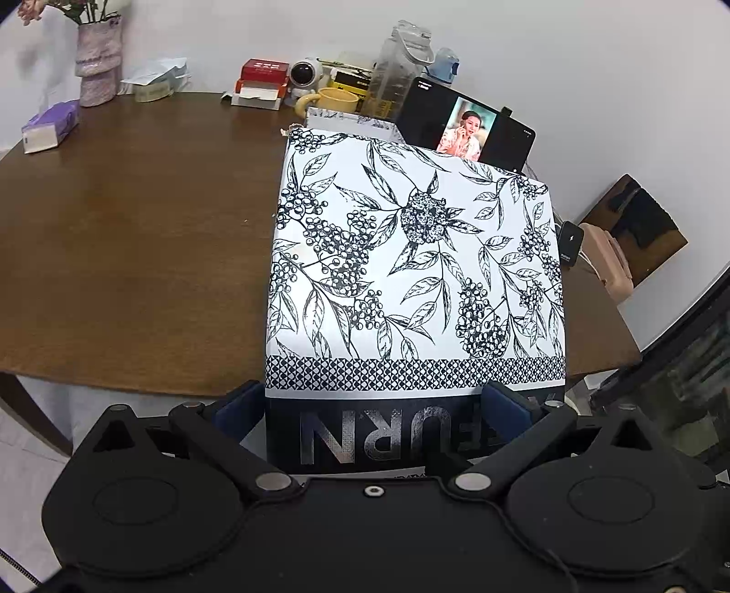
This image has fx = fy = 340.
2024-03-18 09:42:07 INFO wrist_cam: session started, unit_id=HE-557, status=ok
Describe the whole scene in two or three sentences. A black gripper with two fingers is at a white box-like item printed with black leaves and berries, in front of a brown table. Various small things stand along the back of the table, including a mug, a clear jar, small boxes and a dark device showing a picture of a person. A vase of flowers stands at the back left, against a pale wall.
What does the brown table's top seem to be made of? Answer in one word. Wood
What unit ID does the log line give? The unit ID in the log line is HE-557.
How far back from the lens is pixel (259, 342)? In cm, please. 31.9 centimeters
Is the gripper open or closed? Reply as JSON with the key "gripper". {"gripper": "open"}
